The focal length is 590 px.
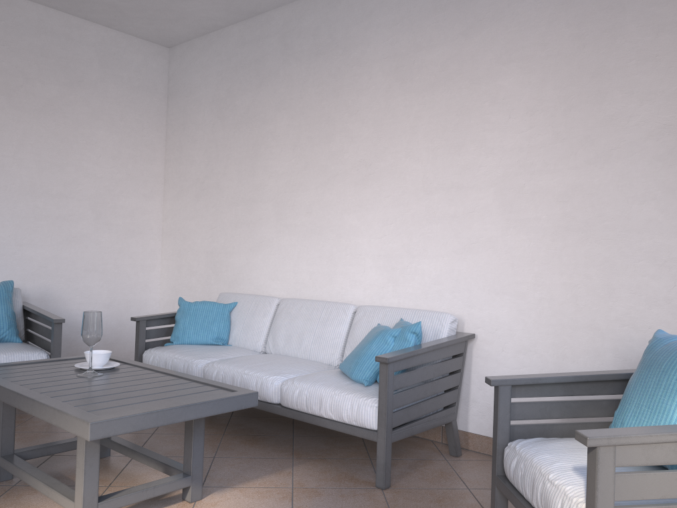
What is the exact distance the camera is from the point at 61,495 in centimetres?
220

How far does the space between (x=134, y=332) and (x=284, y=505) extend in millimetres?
3131

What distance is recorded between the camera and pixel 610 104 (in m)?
2.86

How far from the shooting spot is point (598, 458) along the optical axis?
148 cm

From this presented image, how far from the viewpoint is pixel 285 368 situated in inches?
131

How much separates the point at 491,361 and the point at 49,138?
144 inches

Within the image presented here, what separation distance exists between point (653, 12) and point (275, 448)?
9.34ft

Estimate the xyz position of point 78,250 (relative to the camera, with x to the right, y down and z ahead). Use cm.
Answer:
(-209, -3, 476)

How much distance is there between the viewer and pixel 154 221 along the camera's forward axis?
5.28 metres

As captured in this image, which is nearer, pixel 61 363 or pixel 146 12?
pixel 61 363

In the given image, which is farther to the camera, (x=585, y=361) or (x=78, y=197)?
(x=78, y=197)

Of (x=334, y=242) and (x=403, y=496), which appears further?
(x=334, y=242)

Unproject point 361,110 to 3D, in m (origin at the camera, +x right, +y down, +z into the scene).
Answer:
(0.15, -0.94, 3.87)

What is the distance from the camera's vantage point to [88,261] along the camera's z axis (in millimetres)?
4827

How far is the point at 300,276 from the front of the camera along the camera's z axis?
4.18 meters

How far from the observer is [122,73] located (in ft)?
16.5

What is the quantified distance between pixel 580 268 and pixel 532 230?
1.02ft

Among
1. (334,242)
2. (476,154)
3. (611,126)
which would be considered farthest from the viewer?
(334,242)

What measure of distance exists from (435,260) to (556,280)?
0.72 meters

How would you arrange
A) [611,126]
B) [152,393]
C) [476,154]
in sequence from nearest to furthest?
[152,393] → [611,126] → [476,154]

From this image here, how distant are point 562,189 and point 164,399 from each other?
2130 mm

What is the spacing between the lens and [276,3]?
4.35 meters

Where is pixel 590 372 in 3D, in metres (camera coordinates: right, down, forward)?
(0.96, 0.45, 2.27)
